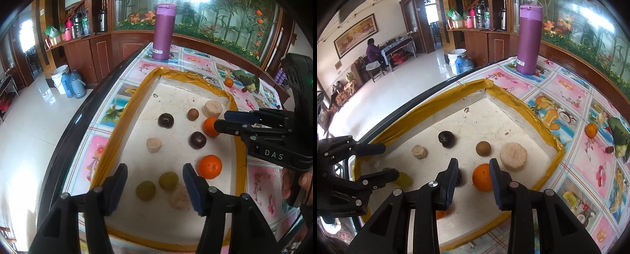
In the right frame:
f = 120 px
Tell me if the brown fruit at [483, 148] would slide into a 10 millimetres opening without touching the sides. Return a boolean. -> False
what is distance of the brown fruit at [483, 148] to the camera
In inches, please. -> 6.2
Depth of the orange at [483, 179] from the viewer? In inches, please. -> 5.0
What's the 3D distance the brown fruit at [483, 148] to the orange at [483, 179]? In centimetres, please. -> 4.5
